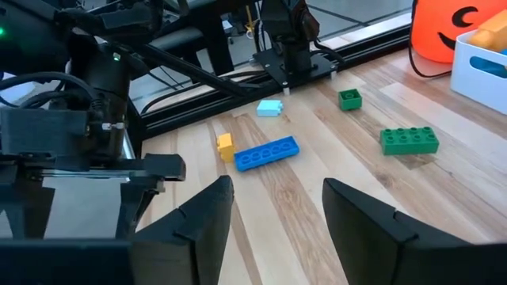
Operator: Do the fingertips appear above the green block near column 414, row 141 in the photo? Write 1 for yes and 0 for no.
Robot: 0
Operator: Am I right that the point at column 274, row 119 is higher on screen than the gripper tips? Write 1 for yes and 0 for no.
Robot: 1
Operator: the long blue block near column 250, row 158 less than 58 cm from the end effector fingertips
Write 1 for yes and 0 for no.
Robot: 1
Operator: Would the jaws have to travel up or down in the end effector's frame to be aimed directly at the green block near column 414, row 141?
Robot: down
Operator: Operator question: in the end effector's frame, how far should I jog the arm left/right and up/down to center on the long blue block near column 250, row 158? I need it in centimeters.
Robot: left 1.5 cm, down 10.3 cm
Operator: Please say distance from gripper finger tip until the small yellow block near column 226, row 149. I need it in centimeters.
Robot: 29.1 cm
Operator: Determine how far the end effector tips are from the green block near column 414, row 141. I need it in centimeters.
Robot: 30.3 cm
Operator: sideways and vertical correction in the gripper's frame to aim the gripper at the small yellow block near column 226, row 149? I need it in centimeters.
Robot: left 5.3 cm, down 9.1 cm
